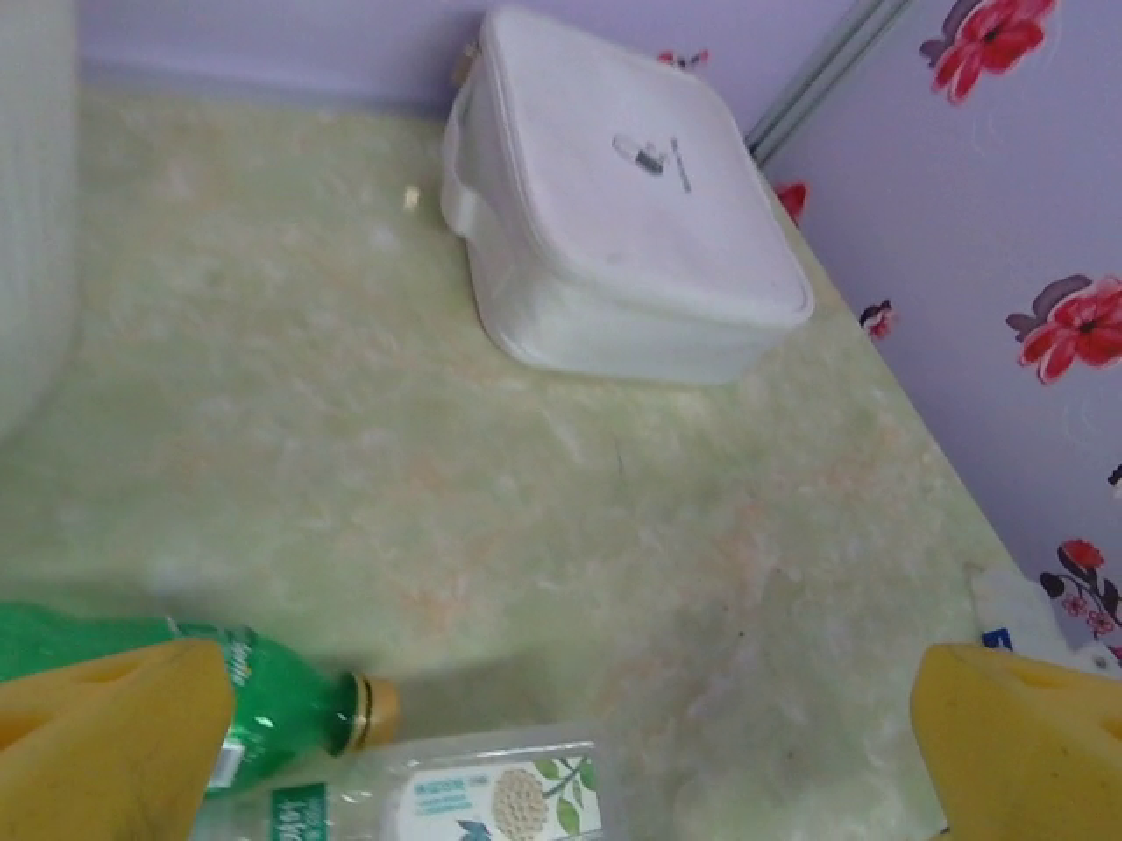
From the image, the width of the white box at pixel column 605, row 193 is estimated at 0.266 m.
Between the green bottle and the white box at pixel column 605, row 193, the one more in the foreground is the green bottle.
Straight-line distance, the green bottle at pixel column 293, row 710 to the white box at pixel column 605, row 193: 0.331 m.
